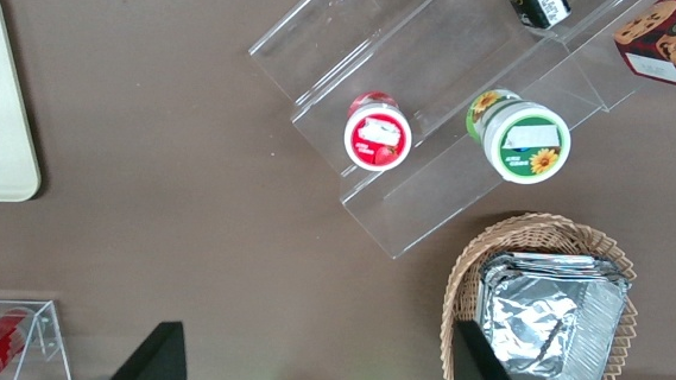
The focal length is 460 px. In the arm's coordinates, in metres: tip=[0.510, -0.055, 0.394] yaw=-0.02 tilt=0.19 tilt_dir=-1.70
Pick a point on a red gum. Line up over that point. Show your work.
Red gum: at (377, 133)
Spot straight below the gripper: (344, 145)
Offset right in the image ≈ 0.027 m
Offset up in the image ≈ 0.010 m
Image right, in the arm's axes = (cos(yaw), sin(yaw)) = (cos(-0.02), sin(-0.02)) = (1.000, -0.020)
Image up, in the arm's axes = (-sin(yaw), cos(yaw)) = (0.020, 1.000)
Move = offset right · image right + offset up · image up = 0.027 · (1.000, -0.020) + 0.010 · (0.020, 1.000) = (0.027, 0.009) m
Target = tip + move = (0.510, -0.055) + (0.027, 0.009) = (0.537, -0.046) m
Length of the move = √(0.027² + 0.009²) = 0.028 m
Lined up before moving (within 0.02 m)? 0.028 ≥ 0.02, so no
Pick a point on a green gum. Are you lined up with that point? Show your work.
Green gum: at (525, 140)
Spot straight below the gripper: (344, 145)
Offset right in the image ≈ 0.124 m
Offset up in the image ≈ 0.018 m
Image right, in the arm's axes = (cos(yaw), sin(yaw)) = (cos(-0.02), sin(-0.02)) = (1.000, -0.020)
Image up, in the arm's axes = (-sin(yaw), cos(yaw)) = (0.020, 1.000)
Move = offset right · image right + offset up · image up = 0.124 · (1.000, -0.020) + 0.018 · (0.020, 1.000) = (0.124, 0.016) m
Target = tip + move = (0.510, -0.055) + (0.124, 0.016) = (0.634, -0.039) m
Length of the move = √(0.124² + 0.016²) = 0.125 m
Lined up (within 0.02 m)? 0.125 ≥ 0.02, so no
